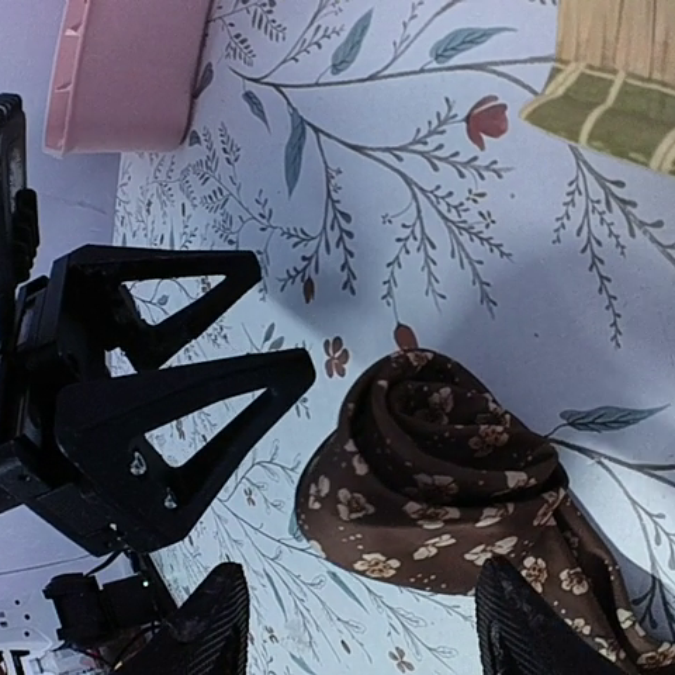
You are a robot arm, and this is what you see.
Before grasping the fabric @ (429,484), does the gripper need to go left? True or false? False.
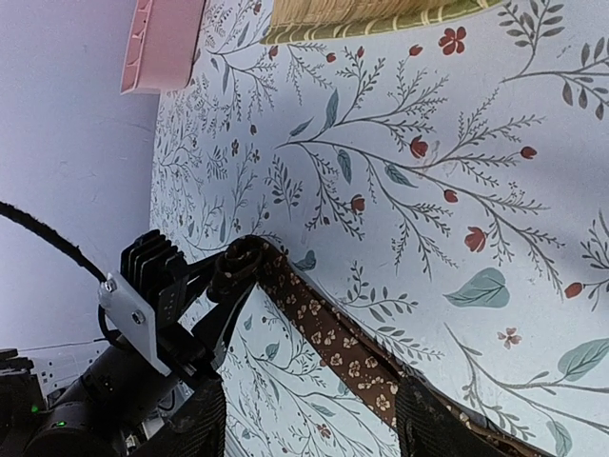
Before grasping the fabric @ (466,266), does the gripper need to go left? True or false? False.
